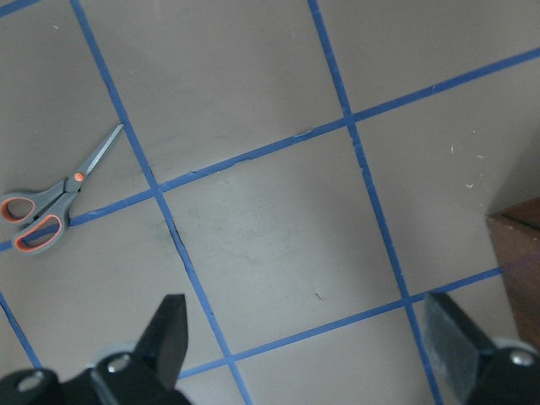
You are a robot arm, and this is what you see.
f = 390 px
range to the surface at (394, 385): 20 inches
the surface at (341, 204) camera range: 18 inches
camera depth of the surface at (50, 335): 19 inches
the surface at (406, 137) depth (from camera): 18 inches
distance from camera to the surface at (517, 43): 17 inches
the surface at (490, 197) observed depth: 18 inches
